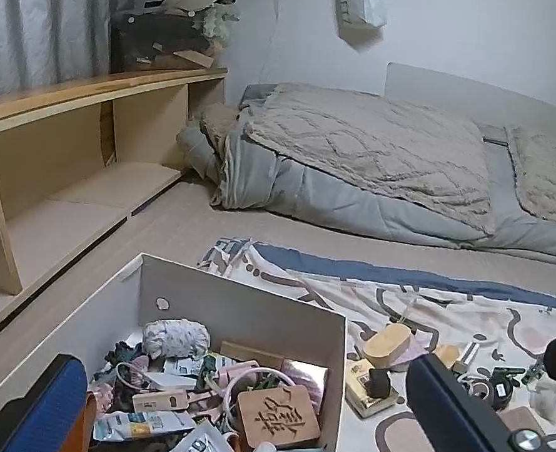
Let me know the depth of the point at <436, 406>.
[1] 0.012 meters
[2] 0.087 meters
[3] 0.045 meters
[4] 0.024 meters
2
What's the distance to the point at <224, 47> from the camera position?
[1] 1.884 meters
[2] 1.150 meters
2
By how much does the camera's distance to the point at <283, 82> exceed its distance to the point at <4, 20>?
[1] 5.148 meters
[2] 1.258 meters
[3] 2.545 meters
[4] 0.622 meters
4
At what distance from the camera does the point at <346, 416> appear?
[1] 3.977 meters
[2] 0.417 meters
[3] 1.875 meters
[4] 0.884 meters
2
